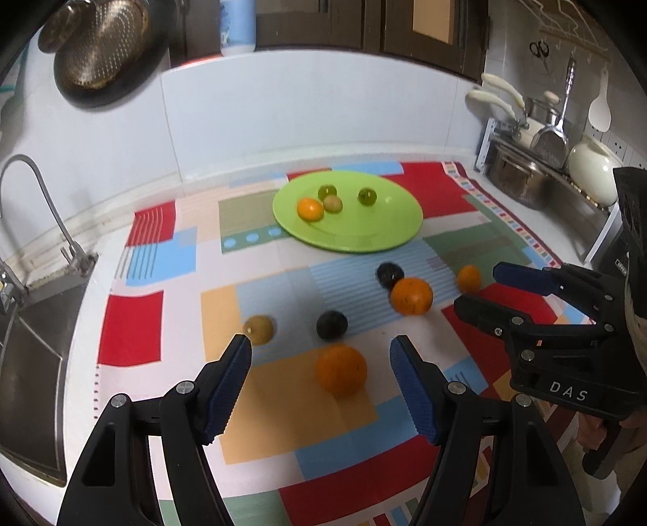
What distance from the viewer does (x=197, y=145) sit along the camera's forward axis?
333mm

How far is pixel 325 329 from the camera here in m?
0.206

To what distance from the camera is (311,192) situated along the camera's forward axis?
14.82 inches

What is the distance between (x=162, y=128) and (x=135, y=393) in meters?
0.372

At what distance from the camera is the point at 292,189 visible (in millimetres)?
370

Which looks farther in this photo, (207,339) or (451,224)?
(451,224)

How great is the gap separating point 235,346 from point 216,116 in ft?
1.228

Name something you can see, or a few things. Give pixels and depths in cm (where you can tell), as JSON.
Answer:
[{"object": "steel sink", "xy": [24, 336]}, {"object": "tan fruit", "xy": [259, 329], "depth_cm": 20.0}, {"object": "green plate", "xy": [387, 239], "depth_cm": 29.5}, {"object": "rack", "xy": [485, 145], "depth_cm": 47.3}]

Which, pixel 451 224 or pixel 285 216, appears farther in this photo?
pixel 451 224

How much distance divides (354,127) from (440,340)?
1.288ft

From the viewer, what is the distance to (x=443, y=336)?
0.218m

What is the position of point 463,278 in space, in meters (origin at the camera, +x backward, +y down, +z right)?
(-0.246, 0.004, 0.160)

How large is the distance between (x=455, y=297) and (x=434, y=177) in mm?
326

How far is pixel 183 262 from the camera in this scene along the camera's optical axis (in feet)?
0.929

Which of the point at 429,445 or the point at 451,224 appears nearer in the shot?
the point at 429,445

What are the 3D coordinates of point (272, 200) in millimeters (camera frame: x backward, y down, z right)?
(-375, -117, -76)

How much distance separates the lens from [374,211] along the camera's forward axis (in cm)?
35.4

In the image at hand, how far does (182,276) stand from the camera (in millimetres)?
267
